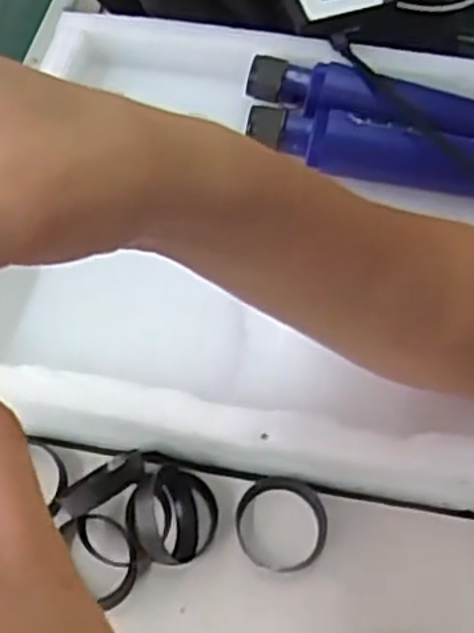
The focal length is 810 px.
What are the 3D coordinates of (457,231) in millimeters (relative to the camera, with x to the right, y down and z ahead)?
(98, -38, 363)

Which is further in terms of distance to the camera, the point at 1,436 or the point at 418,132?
the point at 418,132

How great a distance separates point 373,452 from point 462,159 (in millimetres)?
198

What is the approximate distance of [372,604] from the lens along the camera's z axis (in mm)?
390

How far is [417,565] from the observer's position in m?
0.401

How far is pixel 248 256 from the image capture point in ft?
0.888

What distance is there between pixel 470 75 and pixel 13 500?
0.440m

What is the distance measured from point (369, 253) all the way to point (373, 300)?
2.4cm

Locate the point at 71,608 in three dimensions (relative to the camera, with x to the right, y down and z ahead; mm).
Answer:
(-36, 62, 178)

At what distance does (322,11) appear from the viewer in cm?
52.7

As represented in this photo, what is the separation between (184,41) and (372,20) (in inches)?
5.38

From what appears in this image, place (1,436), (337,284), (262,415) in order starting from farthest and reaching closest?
(262,415)
(337,284)
(1,436)

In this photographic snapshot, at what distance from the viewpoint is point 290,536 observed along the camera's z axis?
1.334 feet

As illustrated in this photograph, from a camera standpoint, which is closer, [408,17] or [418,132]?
[418,132]

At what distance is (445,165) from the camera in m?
0.484

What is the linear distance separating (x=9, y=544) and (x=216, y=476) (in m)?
0.243

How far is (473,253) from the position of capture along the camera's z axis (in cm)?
35.4

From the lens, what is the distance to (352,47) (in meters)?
0.518

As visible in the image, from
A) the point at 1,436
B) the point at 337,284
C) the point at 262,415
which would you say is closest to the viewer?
the point at 1,436

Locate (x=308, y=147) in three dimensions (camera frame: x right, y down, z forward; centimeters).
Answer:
(4.3, -10.2, 48.3)

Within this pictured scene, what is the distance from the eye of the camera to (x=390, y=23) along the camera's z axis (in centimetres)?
58.1

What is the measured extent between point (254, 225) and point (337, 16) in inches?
13.05
